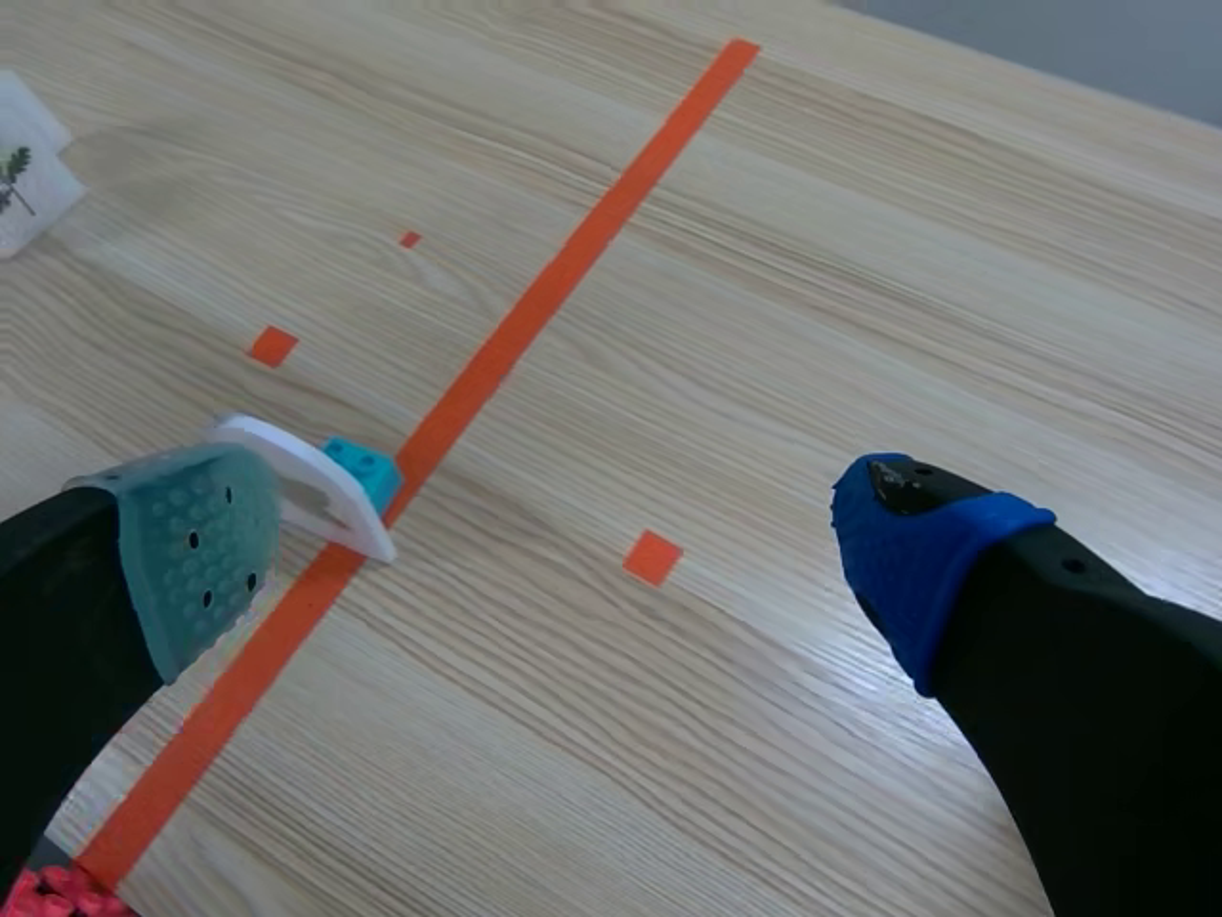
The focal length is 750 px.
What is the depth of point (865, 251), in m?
0.390
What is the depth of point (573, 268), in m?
0.386
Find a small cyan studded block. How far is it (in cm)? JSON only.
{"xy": [375, 469], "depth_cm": 31.1}
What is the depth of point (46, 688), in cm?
8.3
